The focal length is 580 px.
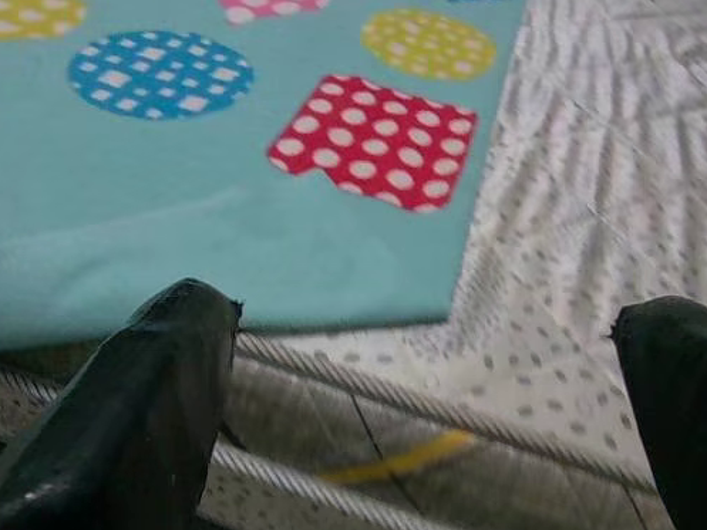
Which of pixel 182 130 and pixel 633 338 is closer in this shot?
pixel 633 338

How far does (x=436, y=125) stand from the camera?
0.46m

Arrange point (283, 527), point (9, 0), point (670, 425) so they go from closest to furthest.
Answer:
point (670, 425), point (283, 527), point (9, 0)

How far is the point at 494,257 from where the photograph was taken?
37.4cm

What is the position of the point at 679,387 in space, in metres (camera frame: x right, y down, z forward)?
(0.046, 0.017, 0.079)

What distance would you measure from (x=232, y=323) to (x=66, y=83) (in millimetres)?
406

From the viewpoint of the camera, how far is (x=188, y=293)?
0.09 m

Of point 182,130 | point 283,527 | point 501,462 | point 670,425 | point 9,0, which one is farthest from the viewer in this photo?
point 9,0

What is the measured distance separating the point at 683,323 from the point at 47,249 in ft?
1.04

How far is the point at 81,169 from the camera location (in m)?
0.37

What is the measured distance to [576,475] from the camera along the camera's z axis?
0.28 metres

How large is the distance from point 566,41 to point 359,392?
496 mm

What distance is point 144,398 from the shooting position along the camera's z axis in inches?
2.57

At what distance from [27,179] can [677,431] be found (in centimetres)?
37.7

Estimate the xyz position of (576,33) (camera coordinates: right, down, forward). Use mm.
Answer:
(244, -253, 634)

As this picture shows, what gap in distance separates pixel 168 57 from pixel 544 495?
1.370ft

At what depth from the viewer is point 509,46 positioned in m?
0.58

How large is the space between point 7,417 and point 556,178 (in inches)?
16.59

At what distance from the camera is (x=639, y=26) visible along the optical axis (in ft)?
2.23

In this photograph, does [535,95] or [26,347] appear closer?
[26,347]

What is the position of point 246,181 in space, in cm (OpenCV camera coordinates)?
(-6.9, -5.4, 38.7)

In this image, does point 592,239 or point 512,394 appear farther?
point 592,239

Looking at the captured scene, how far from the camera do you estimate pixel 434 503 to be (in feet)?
0.97
